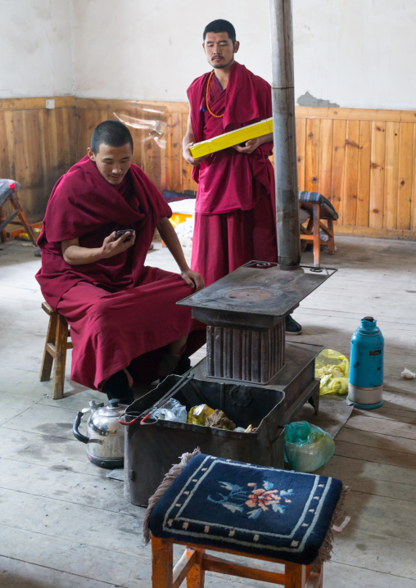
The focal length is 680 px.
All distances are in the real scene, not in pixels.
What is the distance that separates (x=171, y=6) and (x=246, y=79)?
11.1 feet

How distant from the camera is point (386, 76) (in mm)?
5949

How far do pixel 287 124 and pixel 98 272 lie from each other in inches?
41.2

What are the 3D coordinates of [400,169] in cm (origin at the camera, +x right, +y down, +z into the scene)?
(171, -111, 609)

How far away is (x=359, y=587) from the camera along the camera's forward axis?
75.0 inches

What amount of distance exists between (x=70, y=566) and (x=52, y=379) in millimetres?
1500

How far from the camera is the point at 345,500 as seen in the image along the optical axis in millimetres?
2332

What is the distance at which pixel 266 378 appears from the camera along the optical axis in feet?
8.46

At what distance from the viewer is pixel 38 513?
2.27 meters

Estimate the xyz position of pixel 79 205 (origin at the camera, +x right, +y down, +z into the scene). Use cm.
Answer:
(-55, -38, 295)

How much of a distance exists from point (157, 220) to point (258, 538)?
2092 mm

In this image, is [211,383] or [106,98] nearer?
[211,383]

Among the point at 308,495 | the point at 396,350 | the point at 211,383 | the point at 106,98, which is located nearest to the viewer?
the point at 308,495

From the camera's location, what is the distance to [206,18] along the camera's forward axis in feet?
21.5

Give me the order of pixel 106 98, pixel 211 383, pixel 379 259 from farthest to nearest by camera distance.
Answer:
pixel 106 98 > pixel 379 259 > pixel 211 383

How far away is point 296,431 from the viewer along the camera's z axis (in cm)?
261

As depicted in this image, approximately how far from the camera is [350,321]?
13.6 feet

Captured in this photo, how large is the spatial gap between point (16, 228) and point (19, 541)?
16.2ft

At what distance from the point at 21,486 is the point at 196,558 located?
2.95 ft

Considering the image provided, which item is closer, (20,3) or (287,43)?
(287,43)

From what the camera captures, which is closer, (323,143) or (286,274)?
(286,274)

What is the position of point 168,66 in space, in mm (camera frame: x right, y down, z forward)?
(-397, -2272, 6824)

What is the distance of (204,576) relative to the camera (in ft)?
6.09
